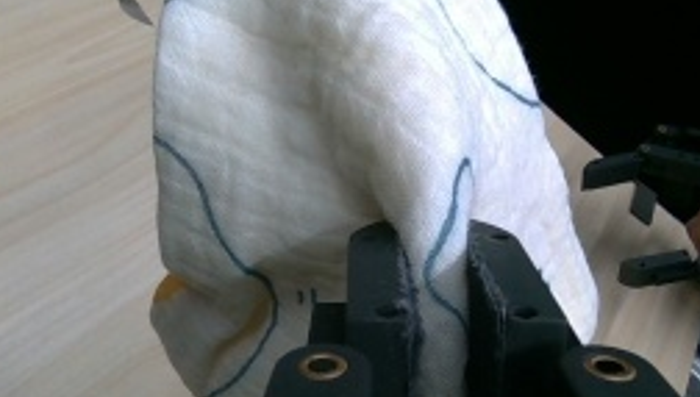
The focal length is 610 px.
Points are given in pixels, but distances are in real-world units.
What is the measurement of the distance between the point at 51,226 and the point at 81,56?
0.378 ft

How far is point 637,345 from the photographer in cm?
40.3

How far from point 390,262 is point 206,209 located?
43 mm

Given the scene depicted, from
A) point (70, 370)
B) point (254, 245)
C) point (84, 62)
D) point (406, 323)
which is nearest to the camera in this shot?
point (406, 323)

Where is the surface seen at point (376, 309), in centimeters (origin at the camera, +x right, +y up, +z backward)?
(0.4, -1.5, -8.0)

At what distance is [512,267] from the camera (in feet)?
0.287

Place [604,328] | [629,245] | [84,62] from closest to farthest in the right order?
[84,62]
[604,328]
[629,245]

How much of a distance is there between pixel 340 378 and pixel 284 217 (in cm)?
5.1

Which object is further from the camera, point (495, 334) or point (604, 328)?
point (604, 328)

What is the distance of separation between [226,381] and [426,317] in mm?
70

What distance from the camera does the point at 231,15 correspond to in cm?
10.6

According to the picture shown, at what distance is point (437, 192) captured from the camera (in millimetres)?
90

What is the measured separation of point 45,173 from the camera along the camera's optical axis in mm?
303

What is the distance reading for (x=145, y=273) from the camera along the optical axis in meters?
0.293

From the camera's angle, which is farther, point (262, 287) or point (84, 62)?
point (84, 62)

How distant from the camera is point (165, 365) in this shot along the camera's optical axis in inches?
10.67

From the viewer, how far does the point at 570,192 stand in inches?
18.57

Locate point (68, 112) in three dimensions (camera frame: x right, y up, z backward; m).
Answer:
(-0.149, 0.045, -0.329)

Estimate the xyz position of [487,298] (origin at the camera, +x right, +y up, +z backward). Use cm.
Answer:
(1.9, -1.4, -8.2)

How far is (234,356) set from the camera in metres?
0.139

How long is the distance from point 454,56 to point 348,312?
0.046 metres

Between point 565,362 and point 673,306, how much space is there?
439 millimetres

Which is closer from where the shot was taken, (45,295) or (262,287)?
(262,287)
